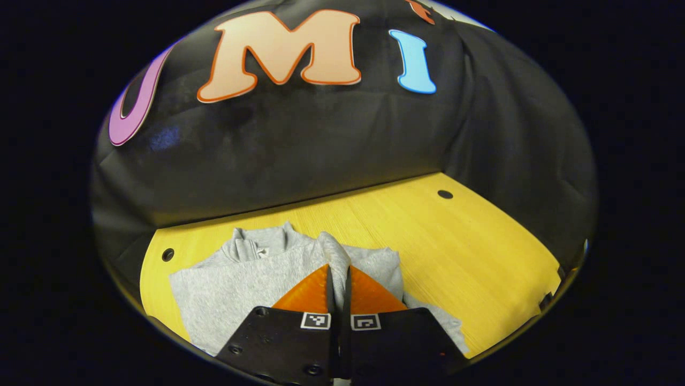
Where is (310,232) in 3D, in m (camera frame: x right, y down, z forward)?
(-0.065, 0.086, 0.344)

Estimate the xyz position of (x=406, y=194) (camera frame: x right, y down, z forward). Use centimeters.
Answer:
(18.4, -0.5, 46.6)

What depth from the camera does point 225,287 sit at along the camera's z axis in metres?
0.192

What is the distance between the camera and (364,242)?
0.322 metres

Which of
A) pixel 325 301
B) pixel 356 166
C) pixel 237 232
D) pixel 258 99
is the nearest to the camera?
pixel 325 301

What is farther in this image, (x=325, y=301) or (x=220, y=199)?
(x=220, y=199)

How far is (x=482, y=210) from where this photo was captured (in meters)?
0.397

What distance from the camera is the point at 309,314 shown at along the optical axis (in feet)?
0.208

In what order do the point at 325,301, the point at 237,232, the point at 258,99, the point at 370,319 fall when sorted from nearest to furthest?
the point at 370,319 < the point at 325,301 < the point at 258,99 < the point at 237,232

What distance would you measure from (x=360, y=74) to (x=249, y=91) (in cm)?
23.8

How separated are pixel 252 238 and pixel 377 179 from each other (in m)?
0.350

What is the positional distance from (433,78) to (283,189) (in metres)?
0.547

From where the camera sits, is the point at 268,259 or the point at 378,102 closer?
the point at 268,259

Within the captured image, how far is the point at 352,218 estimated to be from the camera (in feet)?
1.253

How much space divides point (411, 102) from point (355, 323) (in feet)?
1.594

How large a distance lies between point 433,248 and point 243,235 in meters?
0.402

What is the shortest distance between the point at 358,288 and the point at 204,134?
370 mm

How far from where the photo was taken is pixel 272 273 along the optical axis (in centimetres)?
23.3

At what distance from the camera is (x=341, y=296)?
0.093 m

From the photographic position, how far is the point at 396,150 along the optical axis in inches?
16.33

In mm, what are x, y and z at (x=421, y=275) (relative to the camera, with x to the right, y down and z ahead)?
(142, 160, 250)

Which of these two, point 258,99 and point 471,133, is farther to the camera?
point 471,133

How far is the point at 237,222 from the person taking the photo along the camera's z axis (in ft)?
1.165
